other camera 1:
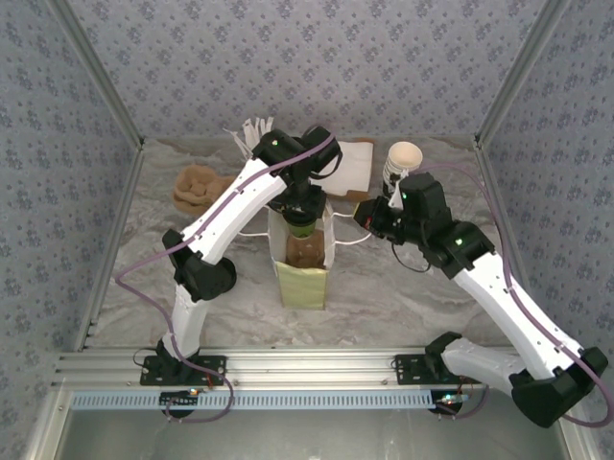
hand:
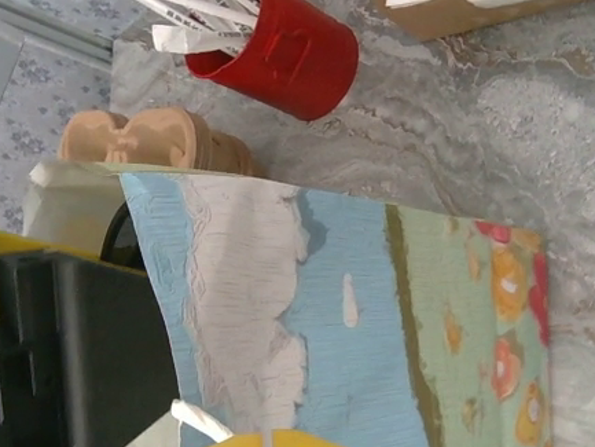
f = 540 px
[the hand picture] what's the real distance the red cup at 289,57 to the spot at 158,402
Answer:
Approximately 32.4 cm.
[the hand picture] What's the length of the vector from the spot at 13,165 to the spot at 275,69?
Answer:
Approximately 51.8 cm.
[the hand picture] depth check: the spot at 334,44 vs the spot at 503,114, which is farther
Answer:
The spot at 334,44.
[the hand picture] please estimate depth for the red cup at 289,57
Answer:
Approximately 41.9 cm.
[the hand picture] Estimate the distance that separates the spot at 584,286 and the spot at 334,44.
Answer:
Approximately 26.2 cm.
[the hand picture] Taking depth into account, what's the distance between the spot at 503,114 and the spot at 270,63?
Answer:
Approximately 17.1 cm.
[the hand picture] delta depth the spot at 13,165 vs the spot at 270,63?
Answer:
Approximately 34.2 cm.
